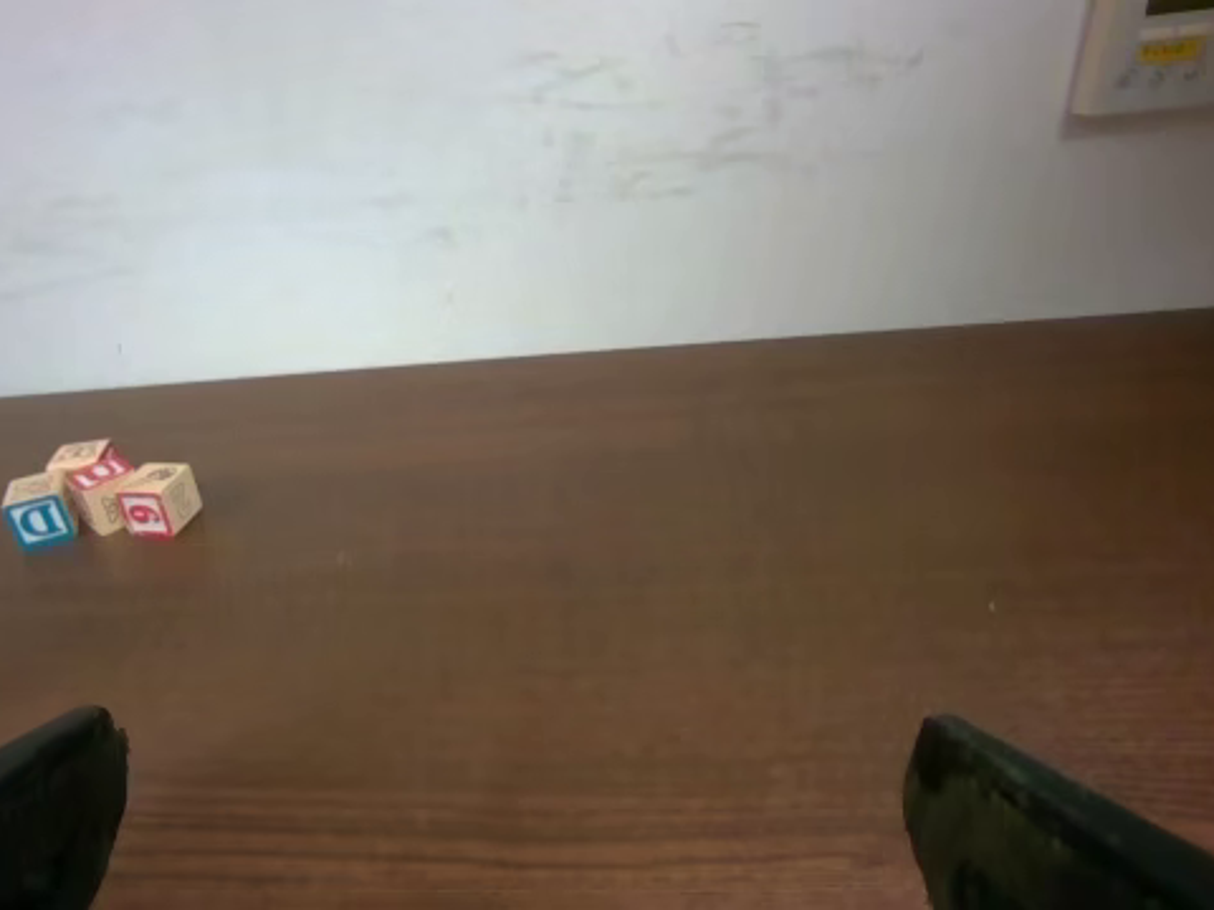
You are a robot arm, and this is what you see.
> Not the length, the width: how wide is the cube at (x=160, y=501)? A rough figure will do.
Roughly 4 centimetres.
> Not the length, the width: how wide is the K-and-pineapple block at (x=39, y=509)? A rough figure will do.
Roughly 3 centimetres.
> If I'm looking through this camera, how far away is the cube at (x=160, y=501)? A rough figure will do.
Roughly 44 centimetres.
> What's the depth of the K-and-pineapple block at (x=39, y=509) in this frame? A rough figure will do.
Roughly 45 centimetres.
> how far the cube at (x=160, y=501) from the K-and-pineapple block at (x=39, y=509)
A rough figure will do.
Roughly 7 centimetres.
